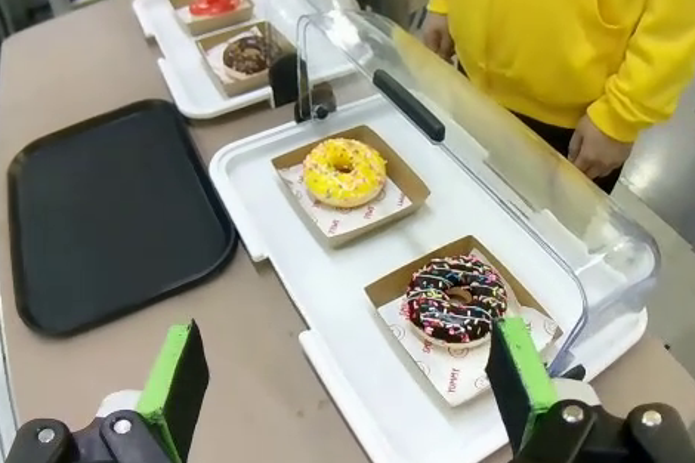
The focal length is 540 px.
The physical width of the donut at (345, 173) comes out to 91 mm.
